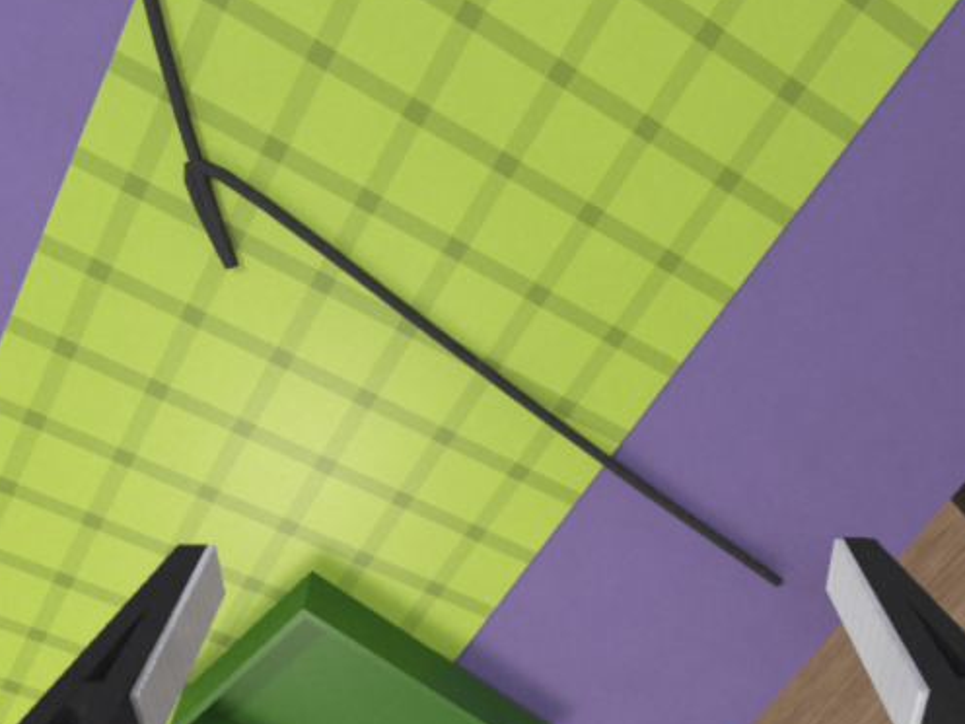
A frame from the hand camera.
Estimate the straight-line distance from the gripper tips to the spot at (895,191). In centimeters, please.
~29.4cm.
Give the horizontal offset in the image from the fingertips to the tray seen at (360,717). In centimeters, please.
Left: 8.1cm.
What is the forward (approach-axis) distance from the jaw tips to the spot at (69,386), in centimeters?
~22.3cm.
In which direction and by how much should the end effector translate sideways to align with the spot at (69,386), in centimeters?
Left: 19.2cm.
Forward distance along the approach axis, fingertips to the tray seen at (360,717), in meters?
~0.230m.
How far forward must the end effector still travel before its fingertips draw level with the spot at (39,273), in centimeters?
~22.2cm.
